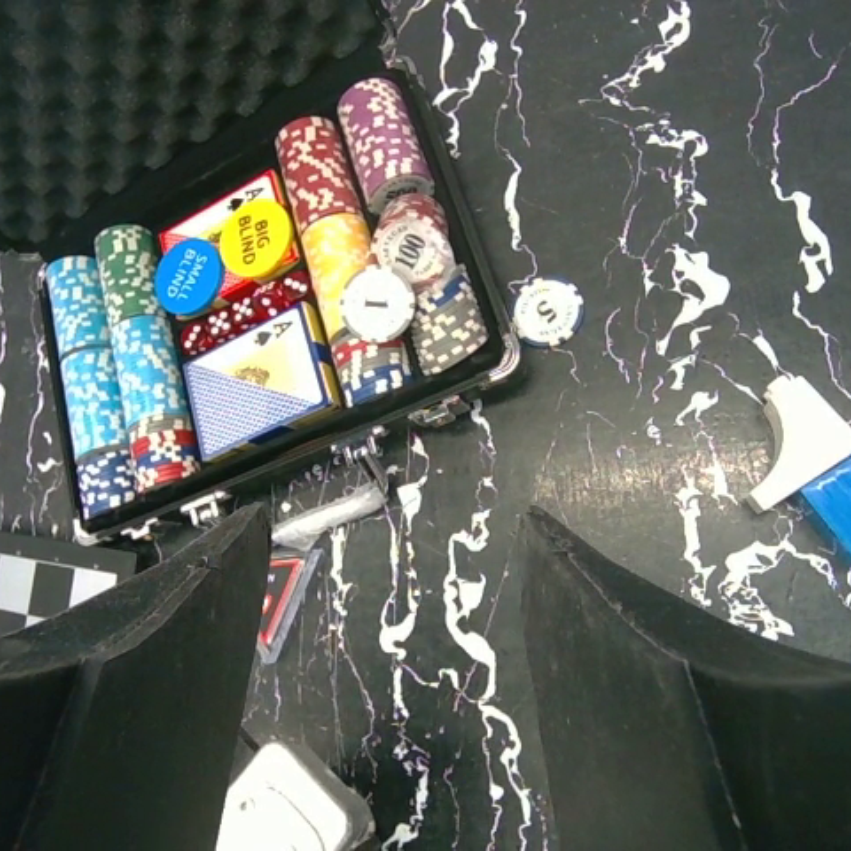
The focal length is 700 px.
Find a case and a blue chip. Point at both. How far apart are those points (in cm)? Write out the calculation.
Case: pixel (38, 124), depth: about 39.6 cm
Blue chip: pixel (188, 282), depth: about 43.5 cm
Gap across the image: about 11.3 cm
Depth gap = 43.5 - 39.6 = 3.9 cm
Total distance = sqrt(gap across the image^2 + depth gap^2) = sqrt(11.3^2 + 3.9^2) = 12.0 cm
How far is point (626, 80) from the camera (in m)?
0.383
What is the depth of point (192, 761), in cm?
9.5
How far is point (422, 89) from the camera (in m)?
0.432
